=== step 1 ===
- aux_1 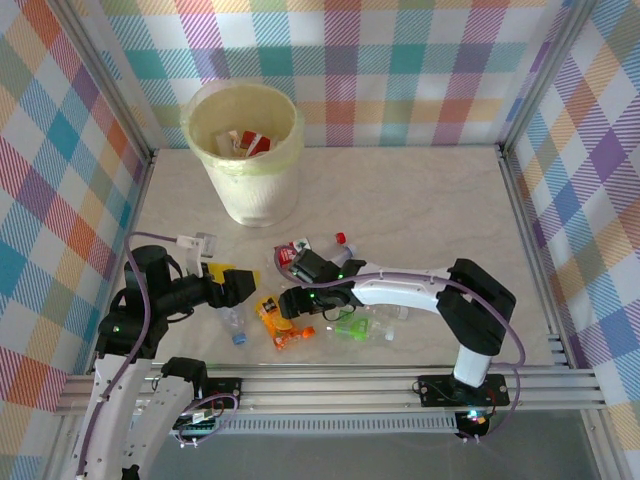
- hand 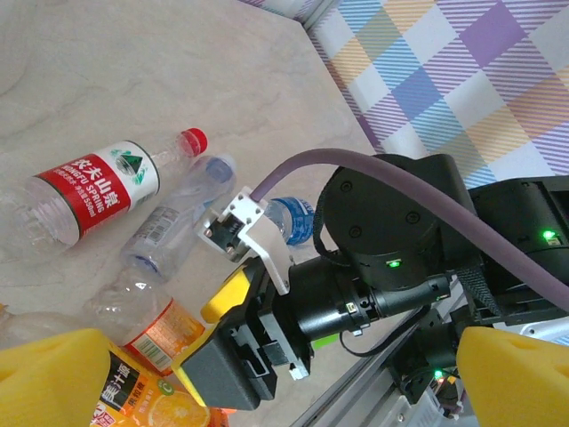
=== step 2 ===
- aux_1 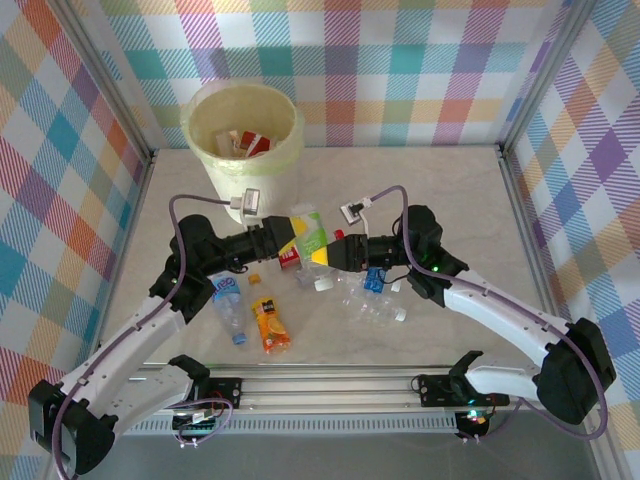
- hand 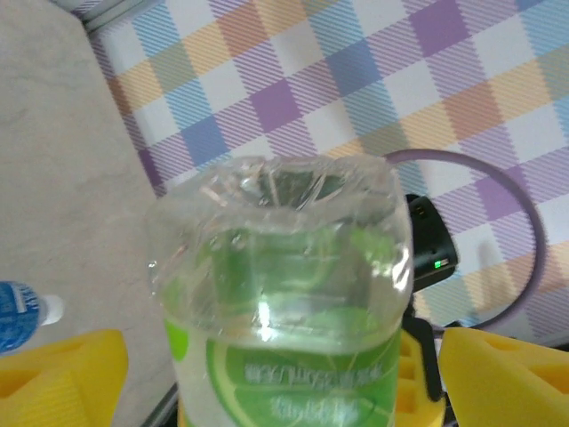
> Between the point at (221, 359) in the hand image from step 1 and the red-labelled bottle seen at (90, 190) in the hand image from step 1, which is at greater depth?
the red-labelled bottle seen at (90, 190) in the hand image from step 1
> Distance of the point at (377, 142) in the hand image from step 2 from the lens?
0.718 meters
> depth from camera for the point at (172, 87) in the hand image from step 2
0.774 meters
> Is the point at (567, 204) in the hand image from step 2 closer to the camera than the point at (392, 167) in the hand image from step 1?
no
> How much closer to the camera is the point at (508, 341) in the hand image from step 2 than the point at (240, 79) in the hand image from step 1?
0.519 meters
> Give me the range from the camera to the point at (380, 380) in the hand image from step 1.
0.480 meters
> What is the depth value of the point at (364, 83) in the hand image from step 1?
0.877 meters
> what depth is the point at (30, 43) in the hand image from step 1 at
0.379 meters
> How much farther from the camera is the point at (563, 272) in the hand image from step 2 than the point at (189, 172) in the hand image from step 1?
0.291 meters
